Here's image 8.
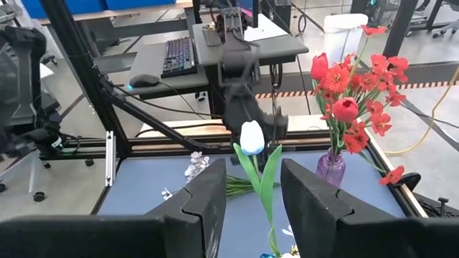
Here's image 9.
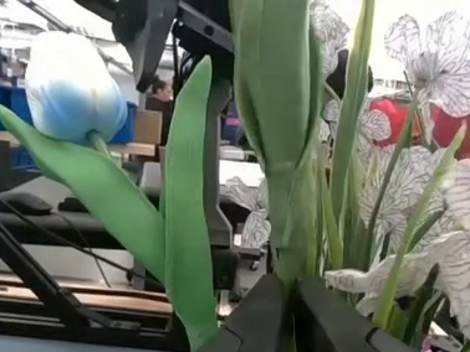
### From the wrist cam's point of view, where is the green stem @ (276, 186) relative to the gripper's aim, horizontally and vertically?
For a straight-on approach to the green stem @ (276, 186), shift the end effector 0.3 centimeters to the left and 2.6 centimeters up.

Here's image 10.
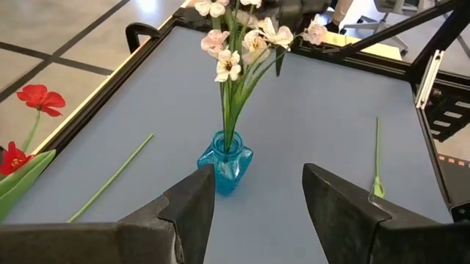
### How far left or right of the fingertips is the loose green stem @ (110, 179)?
The sideways correction needed to align the end effector with the loose green stem @ (110, 179) is 23.4 centimeters to the left.

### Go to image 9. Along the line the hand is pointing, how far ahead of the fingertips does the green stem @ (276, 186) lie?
For the fingertips to be even with the green stem @ (276, 186), the arm must advance 1.4 centimeters.

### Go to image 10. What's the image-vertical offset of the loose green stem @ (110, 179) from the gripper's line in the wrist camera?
The gripper's vertical error to the loose green stem @ (110, 179), expressed in its own frame, is 16.2 centimeters down.

